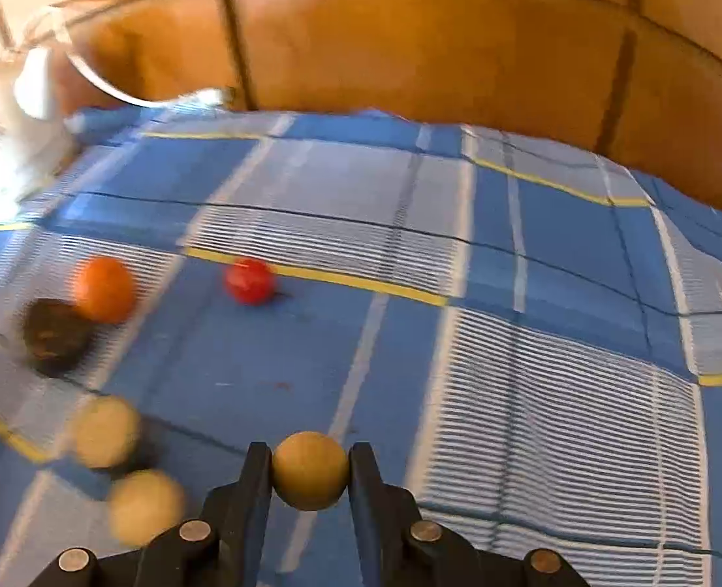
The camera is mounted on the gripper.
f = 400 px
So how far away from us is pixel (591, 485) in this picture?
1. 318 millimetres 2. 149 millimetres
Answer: 2. 149 millimetres
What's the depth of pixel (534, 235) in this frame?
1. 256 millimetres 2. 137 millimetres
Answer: 1. 256 millimetres
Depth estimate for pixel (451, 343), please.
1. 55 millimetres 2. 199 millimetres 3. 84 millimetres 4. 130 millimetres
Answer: 2. 199 millimetres
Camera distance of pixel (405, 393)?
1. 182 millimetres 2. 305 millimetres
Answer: 1. 182 millimetres
